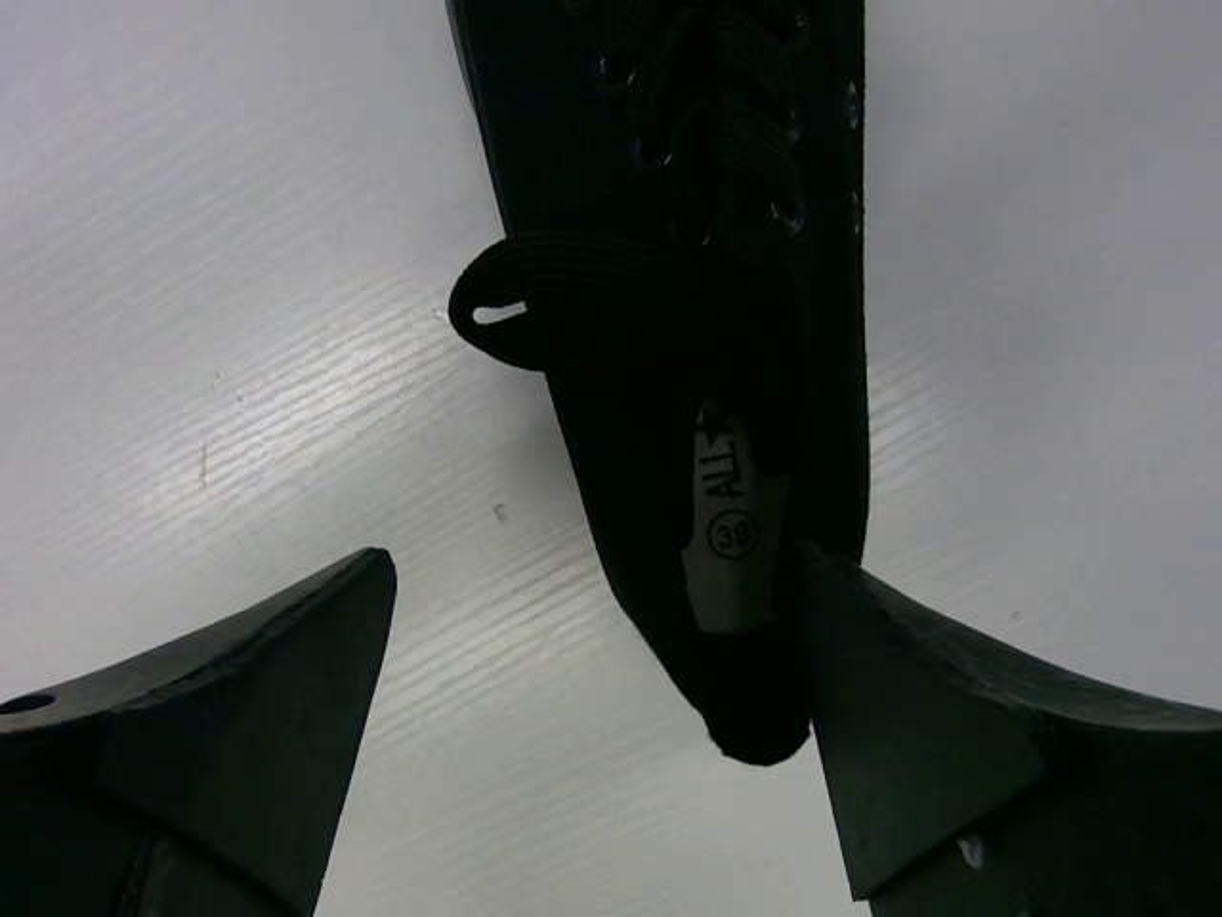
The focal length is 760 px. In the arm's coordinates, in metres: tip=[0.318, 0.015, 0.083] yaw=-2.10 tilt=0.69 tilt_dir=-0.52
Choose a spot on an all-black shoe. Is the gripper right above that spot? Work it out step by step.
All-black shoe: at (673, 142)
Spot straight below the gripper: (591, 541)
Offset right in the image ≈ 0.016 m
Offset up in the image ≈ 0.077 m
Image right, in the arm's axes = (cos(yaw), sin(yaw)) = (cos(-2.10), sin(-2.10)) = (-0.505, -0.863)
Image up, in the arm's axes = (-sin(yaw), cos(yaw)) = (0.863, -0.505)
Move = offset right × image right + offset up × image up = 0.016 × (-0.505, -0.863) + 0.077 × (0.863, -0.505) = (0.058, -0.053) m
Goal = tip + move = (0.318, 0.015) + (0.058, -0.053) = (0.376, -0.038) m
Length of the move = √(0.058² + (-0.053)²) = 0.079 m
Lined up (within 0.02 m)? 0.079 ≥ 0.02, so no
